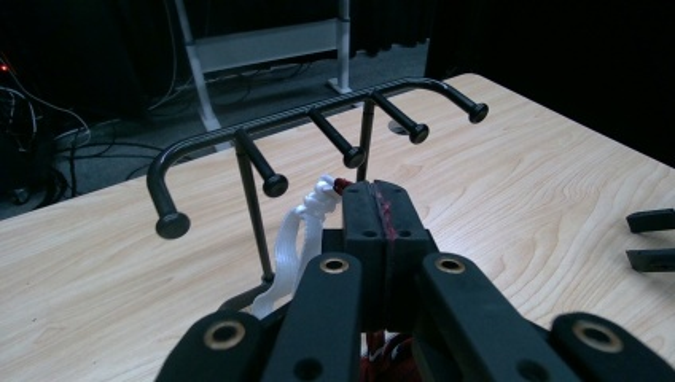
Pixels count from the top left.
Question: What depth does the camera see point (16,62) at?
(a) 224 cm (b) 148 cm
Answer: (b)

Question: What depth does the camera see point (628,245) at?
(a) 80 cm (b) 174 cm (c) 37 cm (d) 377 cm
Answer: (c)

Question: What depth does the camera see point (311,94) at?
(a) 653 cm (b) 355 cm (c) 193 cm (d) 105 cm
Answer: (c)

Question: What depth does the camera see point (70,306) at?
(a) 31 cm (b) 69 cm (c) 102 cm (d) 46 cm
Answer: (a)

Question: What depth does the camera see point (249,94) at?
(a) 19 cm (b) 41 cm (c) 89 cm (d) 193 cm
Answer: (d)

